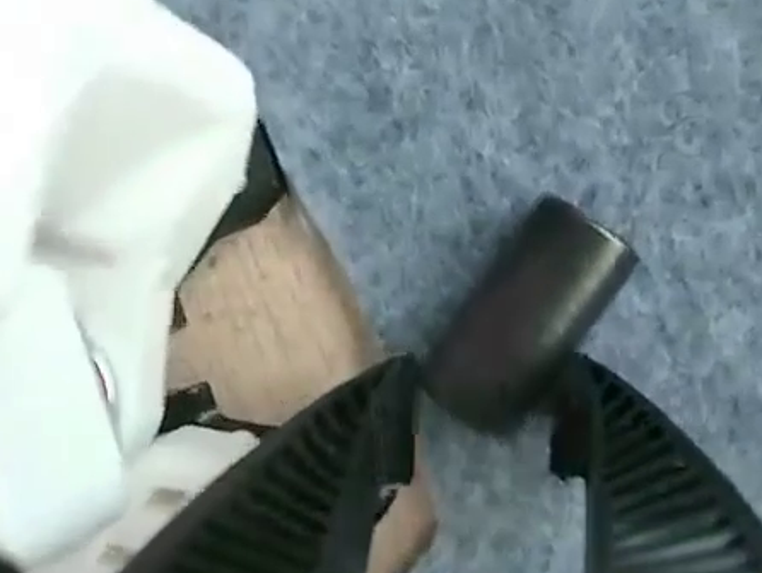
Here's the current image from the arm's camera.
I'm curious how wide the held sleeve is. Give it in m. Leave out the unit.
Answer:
0.019
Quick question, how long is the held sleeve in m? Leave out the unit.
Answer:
0.038
